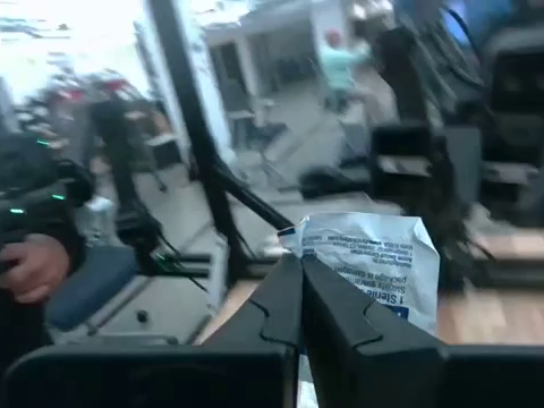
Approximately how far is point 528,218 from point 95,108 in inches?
31.42

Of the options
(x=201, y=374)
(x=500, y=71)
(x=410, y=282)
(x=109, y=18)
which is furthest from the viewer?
(x=109, y=18)

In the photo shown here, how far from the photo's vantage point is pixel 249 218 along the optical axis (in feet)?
2.352

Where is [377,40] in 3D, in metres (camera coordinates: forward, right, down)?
(0.529, 0.152, -0.235)

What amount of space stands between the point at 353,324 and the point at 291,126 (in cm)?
383.0

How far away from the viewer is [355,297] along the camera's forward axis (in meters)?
0.076

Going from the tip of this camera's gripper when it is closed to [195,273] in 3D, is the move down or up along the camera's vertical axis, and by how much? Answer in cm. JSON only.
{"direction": "down", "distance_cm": 13.5}

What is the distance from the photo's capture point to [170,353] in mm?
35

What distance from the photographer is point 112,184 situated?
0.804 metres

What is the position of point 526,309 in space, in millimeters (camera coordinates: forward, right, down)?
(521, 359, 150)

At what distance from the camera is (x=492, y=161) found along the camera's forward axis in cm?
24.3

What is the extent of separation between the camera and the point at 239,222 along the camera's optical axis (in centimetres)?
71.5

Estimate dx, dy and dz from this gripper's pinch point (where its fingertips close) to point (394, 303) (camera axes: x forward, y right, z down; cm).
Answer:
(-1.2, 2.4, 0.7)

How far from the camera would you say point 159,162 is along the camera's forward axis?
4.054m

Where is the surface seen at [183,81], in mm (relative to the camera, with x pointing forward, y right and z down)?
(603, -147, -203)

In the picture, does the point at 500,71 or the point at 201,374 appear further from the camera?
the point at 500,71

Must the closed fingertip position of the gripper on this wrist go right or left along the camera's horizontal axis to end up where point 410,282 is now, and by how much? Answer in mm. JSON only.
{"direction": "right", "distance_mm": 29}

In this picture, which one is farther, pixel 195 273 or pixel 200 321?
pixel 195 273

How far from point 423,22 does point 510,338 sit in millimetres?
423

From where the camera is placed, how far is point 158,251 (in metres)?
0.840

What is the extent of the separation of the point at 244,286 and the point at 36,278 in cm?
36.4

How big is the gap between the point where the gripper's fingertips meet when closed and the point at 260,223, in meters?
0.622

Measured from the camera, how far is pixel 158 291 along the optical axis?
7.571 feet

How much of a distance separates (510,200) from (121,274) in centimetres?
160.2

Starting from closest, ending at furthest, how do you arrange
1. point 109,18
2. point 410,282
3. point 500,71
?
point 410,282 → point 500,71 → point 109,18

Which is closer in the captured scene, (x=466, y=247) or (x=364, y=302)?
(x=364, y=302)

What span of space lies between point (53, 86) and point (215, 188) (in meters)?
4.029
